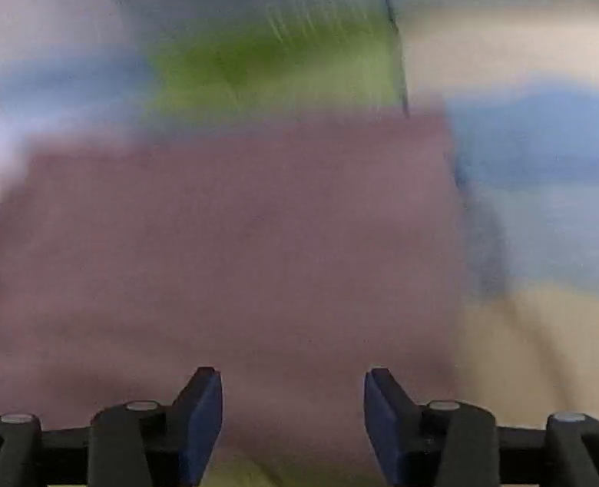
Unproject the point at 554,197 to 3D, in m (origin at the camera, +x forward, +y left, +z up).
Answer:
(0.247, -0.118, 0.022)

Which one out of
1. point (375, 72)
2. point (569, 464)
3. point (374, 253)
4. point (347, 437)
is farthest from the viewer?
point (375, 72)

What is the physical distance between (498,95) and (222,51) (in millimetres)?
175

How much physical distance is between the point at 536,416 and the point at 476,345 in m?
0.037

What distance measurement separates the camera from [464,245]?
24.0 centimetres

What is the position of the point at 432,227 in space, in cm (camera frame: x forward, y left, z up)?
(23.7, -5.6, 0.7)

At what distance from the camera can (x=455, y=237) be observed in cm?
23.8

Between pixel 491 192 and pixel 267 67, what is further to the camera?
pixel 267 67

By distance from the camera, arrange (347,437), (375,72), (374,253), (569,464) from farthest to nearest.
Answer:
1. (375,72)
2. (374,253)
3. (347,437)
4. (569,464)

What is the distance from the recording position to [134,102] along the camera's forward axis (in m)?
0.377

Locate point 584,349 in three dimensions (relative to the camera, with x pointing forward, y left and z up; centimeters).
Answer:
(19.4, -10.7, -4.0)

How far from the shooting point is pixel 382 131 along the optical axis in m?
0.269

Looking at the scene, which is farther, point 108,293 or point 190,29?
point 190,29

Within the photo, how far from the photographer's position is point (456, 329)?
0.213 metres

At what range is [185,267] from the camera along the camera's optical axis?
0.846 feet

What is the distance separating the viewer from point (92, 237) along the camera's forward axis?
0.281 m

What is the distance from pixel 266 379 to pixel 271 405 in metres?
0.012

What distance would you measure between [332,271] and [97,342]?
0.349ft

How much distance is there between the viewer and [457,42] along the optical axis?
1.103 feet

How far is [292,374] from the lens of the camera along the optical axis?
21.1 centimetres

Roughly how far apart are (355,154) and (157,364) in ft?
0.427

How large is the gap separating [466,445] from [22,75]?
0.410 meters

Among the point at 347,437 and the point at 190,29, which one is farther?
the point at 190,29
